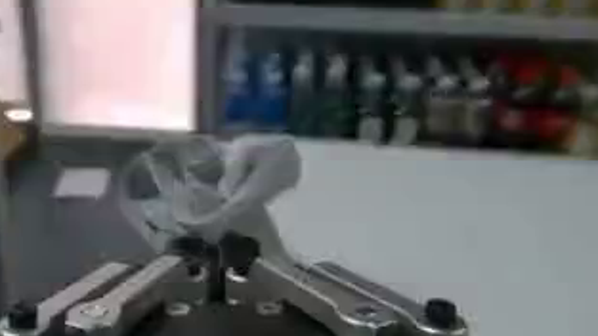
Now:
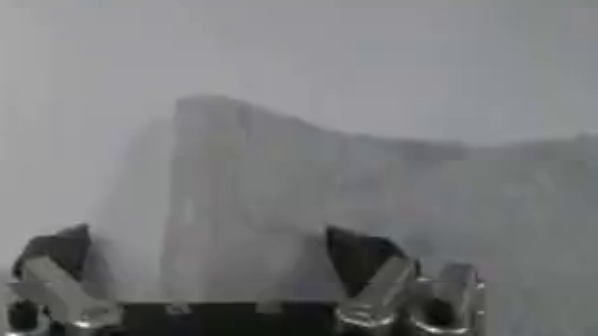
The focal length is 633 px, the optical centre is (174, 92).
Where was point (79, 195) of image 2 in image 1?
out of view
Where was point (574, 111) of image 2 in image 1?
out of view
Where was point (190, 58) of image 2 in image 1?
out of view
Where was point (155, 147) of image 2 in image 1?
out of view
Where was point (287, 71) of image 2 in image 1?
out of view
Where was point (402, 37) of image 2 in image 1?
out of view
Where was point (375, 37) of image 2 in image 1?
out of view
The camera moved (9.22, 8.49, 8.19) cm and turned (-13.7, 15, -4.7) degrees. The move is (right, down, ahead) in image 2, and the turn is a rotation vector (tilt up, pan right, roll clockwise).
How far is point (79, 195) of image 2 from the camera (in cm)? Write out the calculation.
In image 1: out of view, so can't triangulate
Depth: about 25.4 cm
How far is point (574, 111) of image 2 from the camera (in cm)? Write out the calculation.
In image 1: out of view, so can't triangulate
Depth: about 39.2 cm
